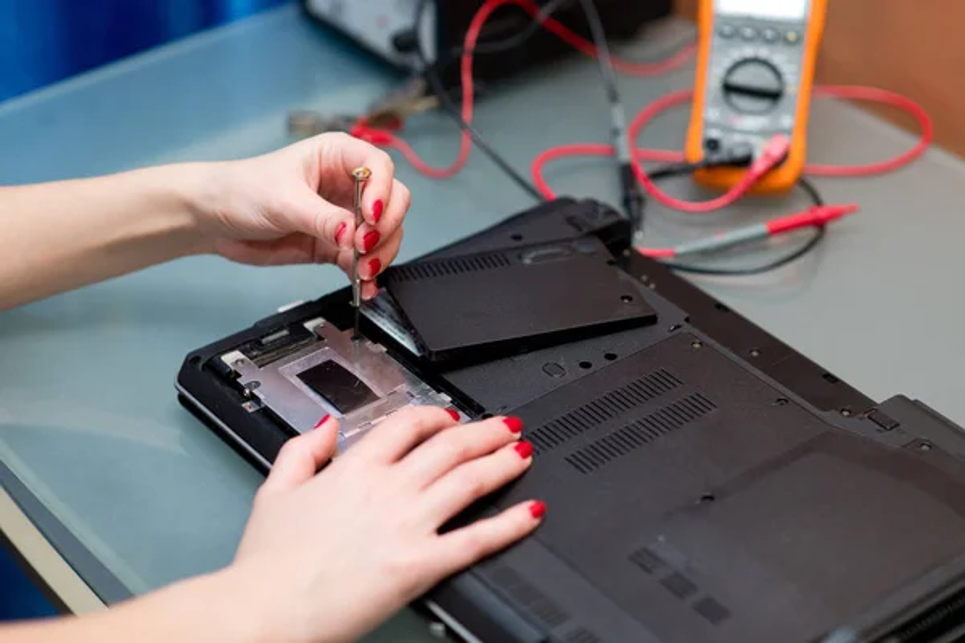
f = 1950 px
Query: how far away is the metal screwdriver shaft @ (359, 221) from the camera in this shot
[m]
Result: 1.204 m.
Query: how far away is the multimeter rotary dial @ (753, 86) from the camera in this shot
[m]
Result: 1.430 m.
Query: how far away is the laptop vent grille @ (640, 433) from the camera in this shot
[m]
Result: 1.134 m.
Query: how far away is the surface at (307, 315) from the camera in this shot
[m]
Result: 1.231 m.
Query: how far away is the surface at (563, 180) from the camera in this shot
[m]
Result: 1.458 m.
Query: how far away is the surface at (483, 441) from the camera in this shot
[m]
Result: 1.109 m.
